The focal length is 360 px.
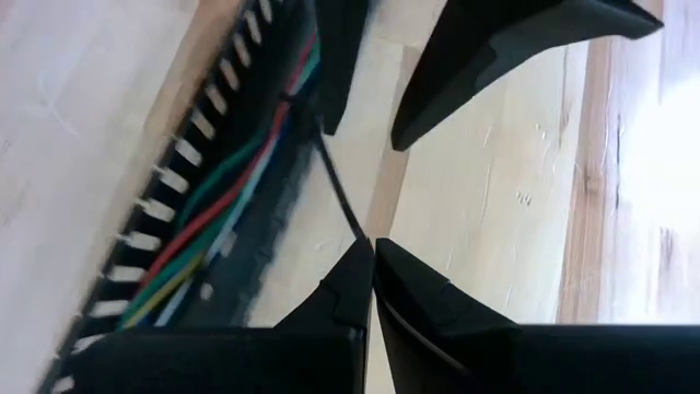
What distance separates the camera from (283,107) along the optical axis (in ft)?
0.616

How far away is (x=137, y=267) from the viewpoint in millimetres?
158

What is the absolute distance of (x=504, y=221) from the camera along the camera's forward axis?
0.183 metres

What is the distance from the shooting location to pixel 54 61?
18.4cm

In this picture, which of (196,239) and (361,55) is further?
(361,55)

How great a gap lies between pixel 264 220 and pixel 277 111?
0.192 feet

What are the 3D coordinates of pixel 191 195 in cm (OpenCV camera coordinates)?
(-7.6, -0.1, 17.0)

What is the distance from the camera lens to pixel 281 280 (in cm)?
16.7

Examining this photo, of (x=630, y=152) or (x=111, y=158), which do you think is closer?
(x=111, y=158)

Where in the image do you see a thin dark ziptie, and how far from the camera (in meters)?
(336, 180), 0.182 meters

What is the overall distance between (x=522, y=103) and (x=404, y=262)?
160 millimetres

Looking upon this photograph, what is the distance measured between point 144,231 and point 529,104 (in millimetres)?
213

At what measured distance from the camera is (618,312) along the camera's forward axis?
0.177 meters

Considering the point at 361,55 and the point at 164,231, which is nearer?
the point at 164,231

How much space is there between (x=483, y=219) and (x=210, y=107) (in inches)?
6.05

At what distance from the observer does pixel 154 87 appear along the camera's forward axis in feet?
0.617

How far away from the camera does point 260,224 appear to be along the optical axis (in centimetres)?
17.2

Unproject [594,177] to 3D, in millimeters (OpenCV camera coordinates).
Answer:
(136, -11, 194)
